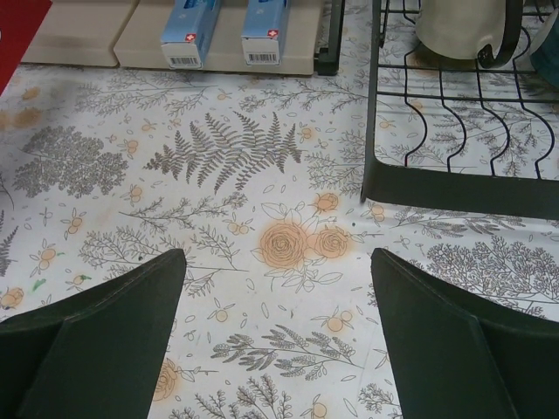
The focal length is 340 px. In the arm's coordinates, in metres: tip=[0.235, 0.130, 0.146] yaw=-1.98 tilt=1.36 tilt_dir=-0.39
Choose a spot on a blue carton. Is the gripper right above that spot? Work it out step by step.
Blue carton: at (187, 35)
Spot straight below the gripper: (293, 317)
Gap right in the picture ≈ -0.097 m
Gap up in the picture ≈ 0.256 m
Picture right, in the arm's axes = (cos(yaw), sin(yaw)) = (cos(-1.98), sin(-1.98)) = (-0.398, -0.917)
Picture up, in the arm's axes = (-sin(yaw), cos(yaw)) = (0.917, -0.398)
Move = gap right × picture right + gap up × picture up = -0.097 × (-0.398, -0.917) + 0.256 × (0.917, -0.398) = (0.273, -0.013) m
New position = tip + move = (0.235, 0.130) + (0.273, -0.013) = (0.508, 0.117) m
Distance to move = √(0.273² + (-0.013)²) = 0.273 m
Lined up (within 0.02 m)? 0.273 ≥ 0.02, so no
